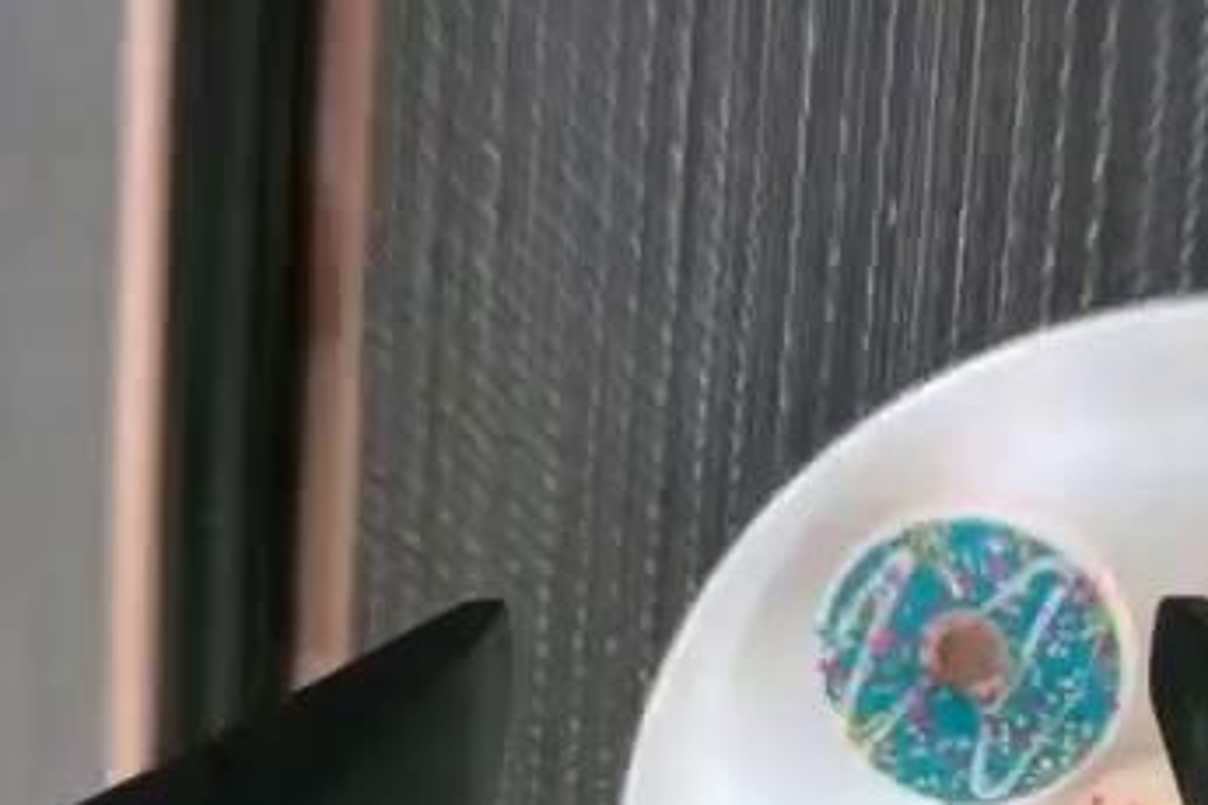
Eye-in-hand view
Question: The blue mini donut: how wide (centimeters)?
Answer: 4.3

Question: please estimate depth for the blue mini donut
[centimeters]
Answer: 16.6

